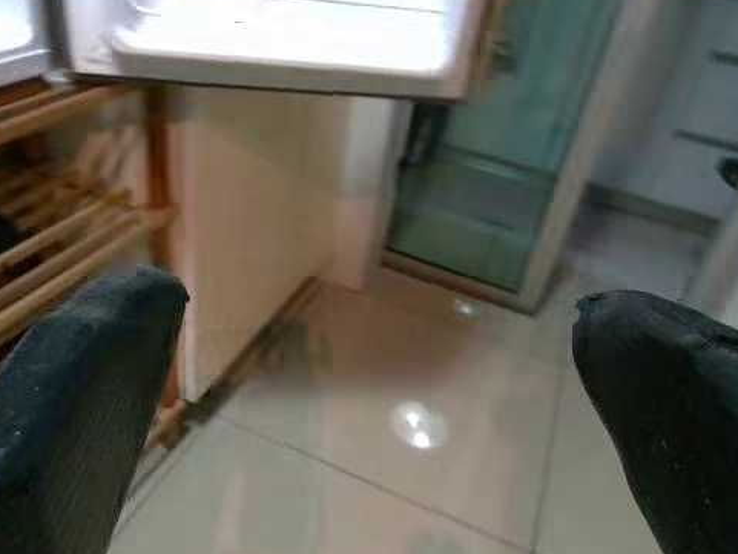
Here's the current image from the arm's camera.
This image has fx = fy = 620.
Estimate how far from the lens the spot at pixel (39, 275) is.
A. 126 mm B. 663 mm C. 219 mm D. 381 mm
B. 663 mm

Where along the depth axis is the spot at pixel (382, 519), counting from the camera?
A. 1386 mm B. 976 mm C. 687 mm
B. 976 mm

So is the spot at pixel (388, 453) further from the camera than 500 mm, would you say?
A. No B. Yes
B. Yes

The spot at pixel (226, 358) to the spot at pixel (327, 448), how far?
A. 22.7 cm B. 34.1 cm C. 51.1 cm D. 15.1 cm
A. 22.7 cm

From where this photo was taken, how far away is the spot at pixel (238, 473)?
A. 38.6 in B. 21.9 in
A. 38.6 in

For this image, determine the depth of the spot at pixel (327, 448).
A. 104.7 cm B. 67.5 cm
A. 104.7 cm

